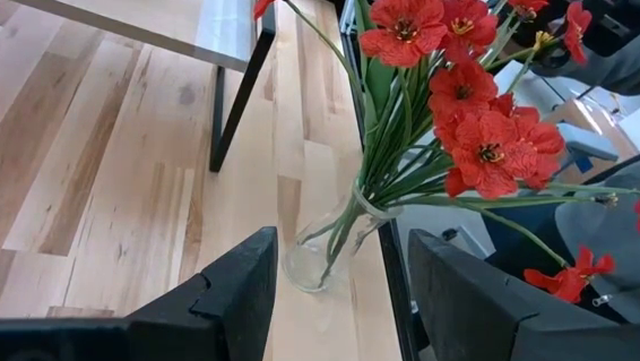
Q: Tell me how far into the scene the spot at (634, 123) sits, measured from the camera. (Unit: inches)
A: about 111.3 inches
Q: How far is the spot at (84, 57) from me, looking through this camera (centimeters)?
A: about 41.5 centimeters
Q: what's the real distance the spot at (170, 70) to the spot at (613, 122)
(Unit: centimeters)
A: about 355.7 centimeters
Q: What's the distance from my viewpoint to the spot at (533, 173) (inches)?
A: about 6.2 inches
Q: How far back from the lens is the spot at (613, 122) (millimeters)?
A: about 2934 millimeters
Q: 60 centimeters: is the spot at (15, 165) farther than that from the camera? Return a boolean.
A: false
